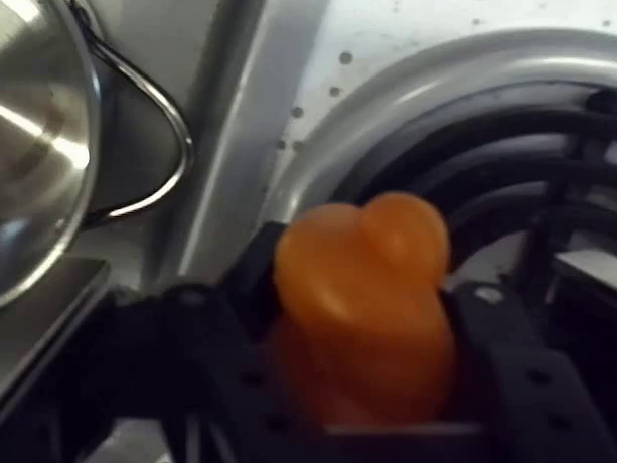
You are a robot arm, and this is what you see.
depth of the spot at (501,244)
about 0.20 meters

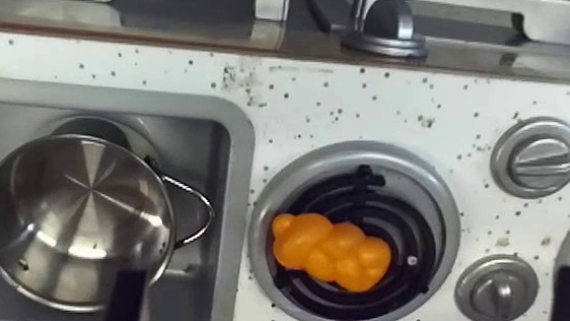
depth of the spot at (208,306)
about 0.50 meters

